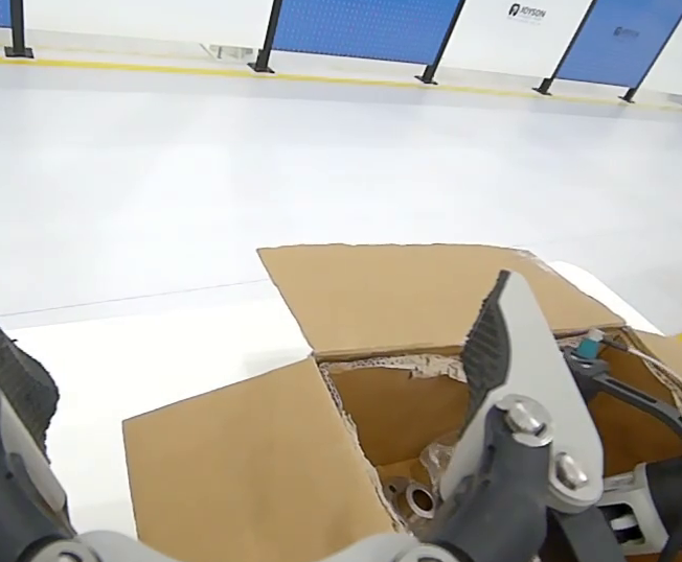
**Could you check if pixel (118, 370) is closer to the camera than 40 inches? Return a boolean.**
True

**nearer the camera? pixel (312, 109) or pixel (627, 516)**
Pixel (627, 516)

**Between pixel (157, 422) and pixel (675, 151), what's closest to the camera?**
Pixel (157, 422)

**Estimate the camera's range to pixel (340, 394). (Unit: inches)**
Roughly 13.5 inches

**What is the distance between the camera and pixel (148, 275)? (Unit: inches)**
Roughly 55.5 inches

